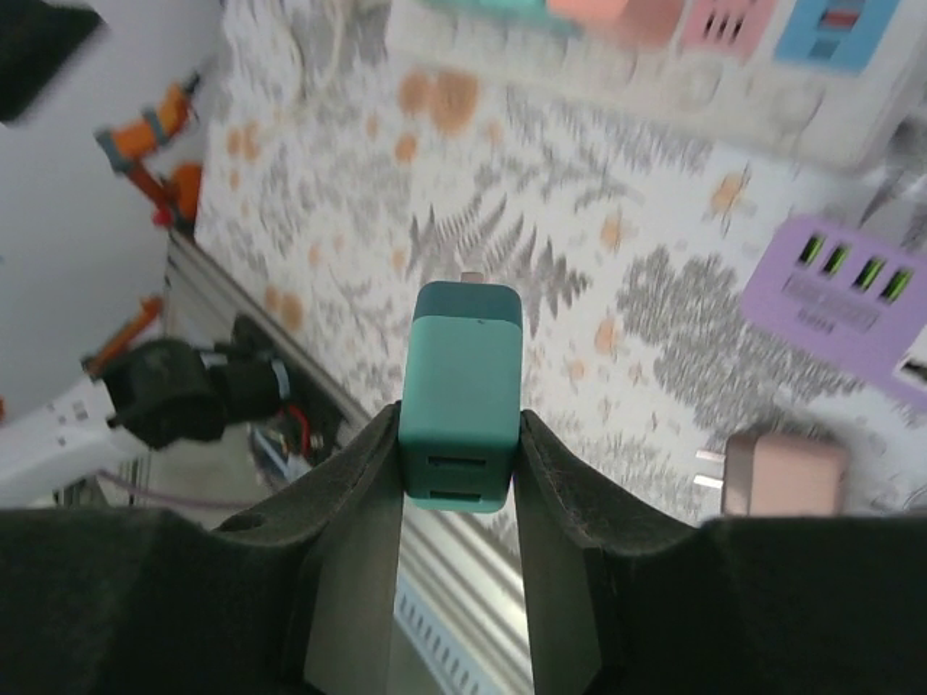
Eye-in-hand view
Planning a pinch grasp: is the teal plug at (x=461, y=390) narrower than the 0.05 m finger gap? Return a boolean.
true
